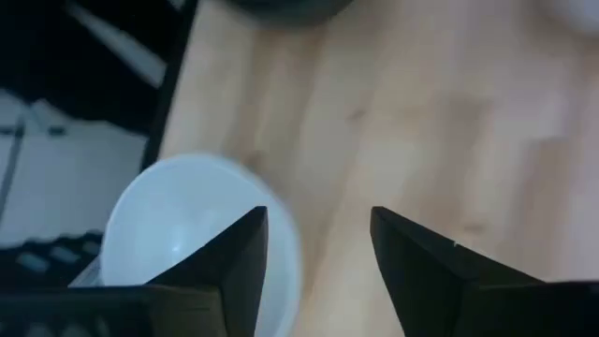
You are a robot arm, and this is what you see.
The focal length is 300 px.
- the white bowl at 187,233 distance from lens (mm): 278
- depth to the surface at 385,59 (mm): 241
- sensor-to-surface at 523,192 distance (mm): 207
